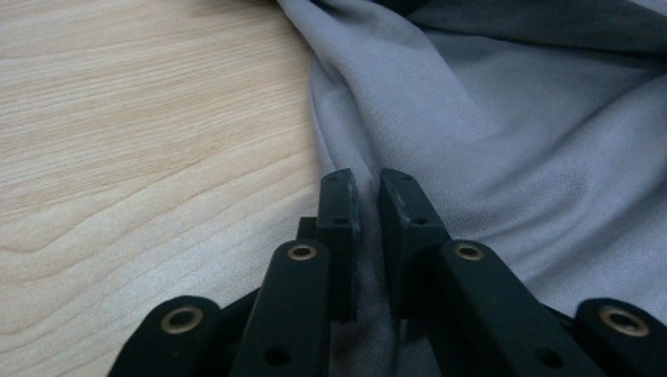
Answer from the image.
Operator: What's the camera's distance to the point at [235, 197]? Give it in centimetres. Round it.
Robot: 12 centimetres.
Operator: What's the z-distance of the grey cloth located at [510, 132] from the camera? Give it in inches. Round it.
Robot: 5 inches.
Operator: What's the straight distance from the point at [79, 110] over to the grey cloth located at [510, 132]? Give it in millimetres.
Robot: 174 millimetres.
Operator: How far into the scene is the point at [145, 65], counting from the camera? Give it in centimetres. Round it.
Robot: 16 centimetres.
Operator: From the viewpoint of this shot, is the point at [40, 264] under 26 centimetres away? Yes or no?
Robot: Yes.
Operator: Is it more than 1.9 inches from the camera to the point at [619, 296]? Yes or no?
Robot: Yes.
